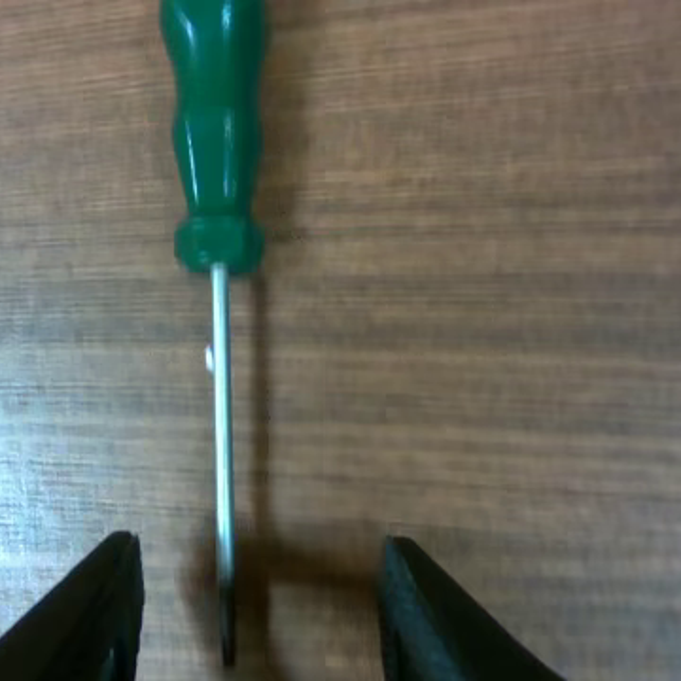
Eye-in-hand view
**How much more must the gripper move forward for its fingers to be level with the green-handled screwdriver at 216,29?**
52 millimeters

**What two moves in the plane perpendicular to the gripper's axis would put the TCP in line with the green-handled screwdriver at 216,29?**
left 8 millimeters, up 76 millimeters

